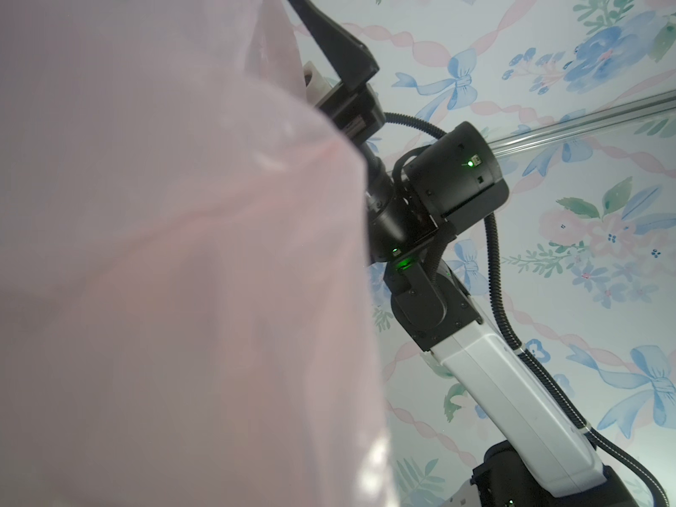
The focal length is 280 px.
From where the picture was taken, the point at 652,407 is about 59.0 centimetres away.
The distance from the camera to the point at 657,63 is 62.4 centimetres.
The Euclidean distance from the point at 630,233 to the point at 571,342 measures 27.0 centimetres.
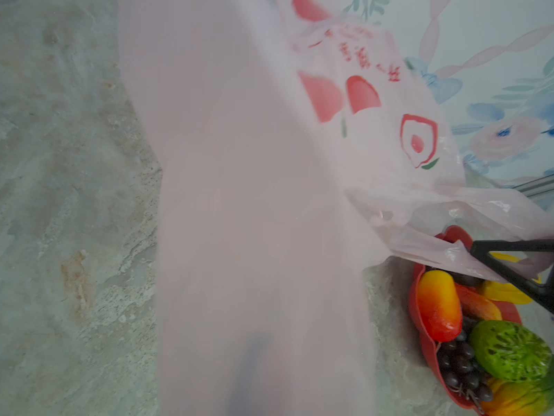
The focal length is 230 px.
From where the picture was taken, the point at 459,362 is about 30.4 centimetres away.
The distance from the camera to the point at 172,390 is 19.7 centimetres.
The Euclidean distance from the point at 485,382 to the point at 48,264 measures 50.9 centimetres.
